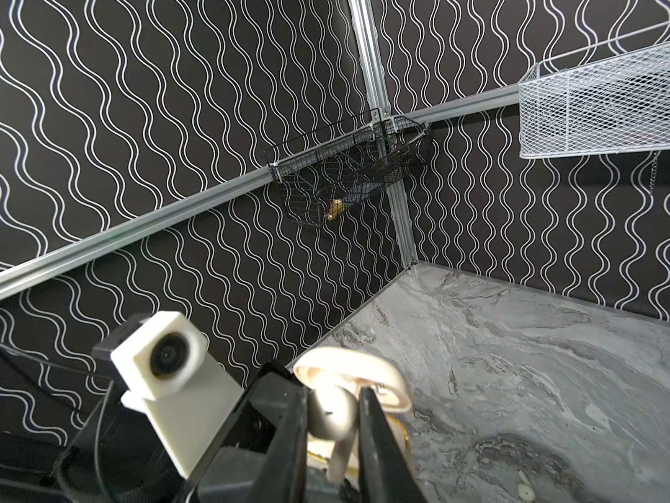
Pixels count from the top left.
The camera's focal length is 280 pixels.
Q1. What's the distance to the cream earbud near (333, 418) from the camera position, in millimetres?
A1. 88 mm, roughly.

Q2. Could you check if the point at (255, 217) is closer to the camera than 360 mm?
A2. no

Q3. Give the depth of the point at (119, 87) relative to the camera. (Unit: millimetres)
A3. The depth is 432 mm.

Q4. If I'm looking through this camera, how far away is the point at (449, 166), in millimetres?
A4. Roughly 699 mm from the viewpoint.

